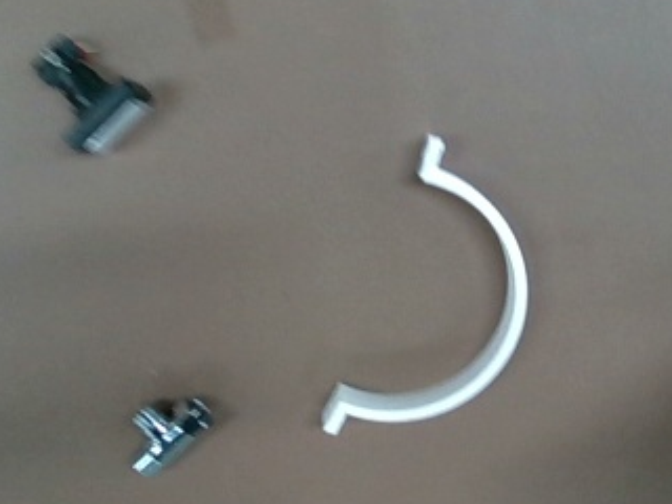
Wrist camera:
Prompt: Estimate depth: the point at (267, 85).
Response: 48.6 cm.

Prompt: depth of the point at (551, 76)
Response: 48.5 cm.

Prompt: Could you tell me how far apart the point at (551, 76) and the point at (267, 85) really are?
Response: 16.7 cm.

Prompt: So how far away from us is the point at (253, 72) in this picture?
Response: 48.4 cm.

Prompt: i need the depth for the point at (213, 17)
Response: 47.8 cm.

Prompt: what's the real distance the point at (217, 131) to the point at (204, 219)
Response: 5.4 cm.

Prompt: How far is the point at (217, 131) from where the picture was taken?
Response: 49.1 cm.

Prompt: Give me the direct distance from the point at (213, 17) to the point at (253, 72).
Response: 3.8 cm.

